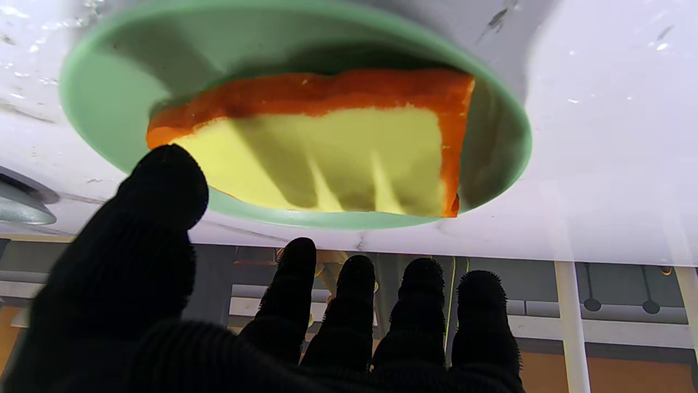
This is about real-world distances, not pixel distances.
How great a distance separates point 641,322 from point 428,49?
0.466 metres

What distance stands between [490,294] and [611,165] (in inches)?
4.09

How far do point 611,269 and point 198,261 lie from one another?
1.910 feet

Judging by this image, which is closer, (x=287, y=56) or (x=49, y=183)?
(x=287, y=56)

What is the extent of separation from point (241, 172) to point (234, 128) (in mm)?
38

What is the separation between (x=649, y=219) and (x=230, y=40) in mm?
299

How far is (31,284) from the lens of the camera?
542mm

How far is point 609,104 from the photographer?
109 mm

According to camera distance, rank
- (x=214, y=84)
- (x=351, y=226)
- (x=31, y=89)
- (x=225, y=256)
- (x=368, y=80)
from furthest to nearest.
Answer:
(x=225, y=256), (x=351, y=226), (x=31, y=89), (x=214, y=84), (x=368, y=80)

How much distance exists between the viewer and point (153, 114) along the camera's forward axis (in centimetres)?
12.0

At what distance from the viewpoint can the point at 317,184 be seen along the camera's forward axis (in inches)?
5.69

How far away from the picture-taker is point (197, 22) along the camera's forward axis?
0.079 m

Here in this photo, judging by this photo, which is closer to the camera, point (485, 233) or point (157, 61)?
point (157, 61)

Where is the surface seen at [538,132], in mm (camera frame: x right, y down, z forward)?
(88, -31, 129)

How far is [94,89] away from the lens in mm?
96

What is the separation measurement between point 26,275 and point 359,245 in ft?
2.094

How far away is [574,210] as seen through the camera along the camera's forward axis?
21.4 cm

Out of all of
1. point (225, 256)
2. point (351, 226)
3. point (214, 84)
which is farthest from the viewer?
point (225, 256)

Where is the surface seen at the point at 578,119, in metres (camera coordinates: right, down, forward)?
(0.097, -0.034, 0.118)

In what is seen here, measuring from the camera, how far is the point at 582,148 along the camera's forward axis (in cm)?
13.9

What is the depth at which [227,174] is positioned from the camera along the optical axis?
148 millimetres

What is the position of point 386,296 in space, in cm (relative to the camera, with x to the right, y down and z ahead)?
(6.9, 12.8, 41.6)

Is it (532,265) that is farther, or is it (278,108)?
(532,265)
